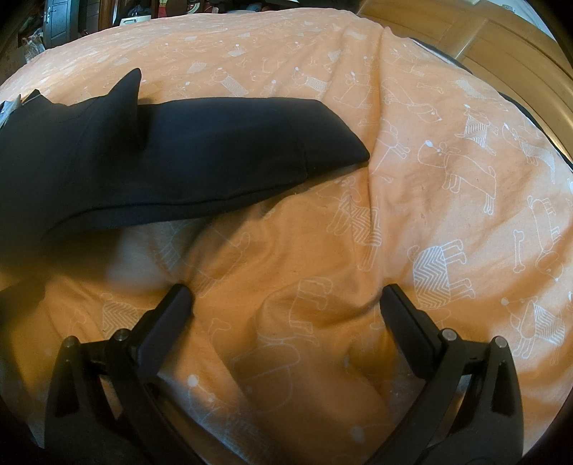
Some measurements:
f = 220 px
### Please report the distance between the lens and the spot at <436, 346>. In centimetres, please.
The camera is 5.9 cm from the spot at <436, 346>.

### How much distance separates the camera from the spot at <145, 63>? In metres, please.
0.216 m.

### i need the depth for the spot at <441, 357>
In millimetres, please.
Roughly 53 mm from the viewpoint.

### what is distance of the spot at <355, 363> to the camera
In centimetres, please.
Maybe 9.1 cm.

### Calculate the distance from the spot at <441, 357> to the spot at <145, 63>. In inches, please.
Around 17.3 in, point to point.

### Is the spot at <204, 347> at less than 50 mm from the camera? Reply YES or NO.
NO.

